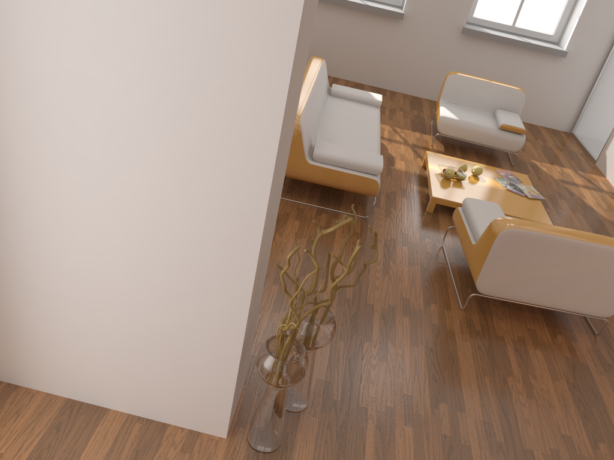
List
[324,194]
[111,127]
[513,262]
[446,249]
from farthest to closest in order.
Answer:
1. [324,194]
2. [446,249]
3. [513,262]
4. [111,127]

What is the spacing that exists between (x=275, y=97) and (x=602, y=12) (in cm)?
662

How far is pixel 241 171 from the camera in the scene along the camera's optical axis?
5.26 ft

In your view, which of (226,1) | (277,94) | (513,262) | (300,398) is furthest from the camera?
(513,262)

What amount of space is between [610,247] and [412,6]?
478cm

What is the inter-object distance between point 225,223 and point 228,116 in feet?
1.17

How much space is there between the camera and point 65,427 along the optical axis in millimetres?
2143

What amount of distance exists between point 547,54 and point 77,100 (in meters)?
6.70

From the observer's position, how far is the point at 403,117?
6.40 metres

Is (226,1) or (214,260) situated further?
(214,260)

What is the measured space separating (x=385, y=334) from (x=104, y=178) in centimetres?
186

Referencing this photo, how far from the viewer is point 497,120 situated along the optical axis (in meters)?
5.66

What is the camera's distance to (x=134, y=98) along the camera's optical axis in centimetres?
154

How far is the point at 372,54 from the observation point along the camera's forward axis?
23.3ft

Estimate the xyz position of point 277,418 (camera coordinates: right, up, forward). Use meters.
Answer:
(-0.12, -0.76, 2.13)

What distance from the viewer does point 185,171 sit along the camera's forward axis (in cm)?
163

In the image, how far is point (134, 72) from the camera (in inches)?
58.9

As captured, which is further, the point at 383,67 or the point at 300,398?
the point at 383,67

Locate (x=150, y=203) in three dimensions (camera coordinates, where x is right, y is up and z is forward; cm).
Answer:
(-50, 9, 171)

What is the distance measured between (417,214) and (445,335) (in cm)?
143

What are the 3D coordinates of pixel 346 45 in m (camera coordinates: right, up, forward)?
(0.53, 2.46, 7.11)

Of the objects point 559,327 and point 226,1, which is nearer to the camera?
point 226,1

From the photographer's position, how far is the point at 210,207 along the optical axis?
168 cm
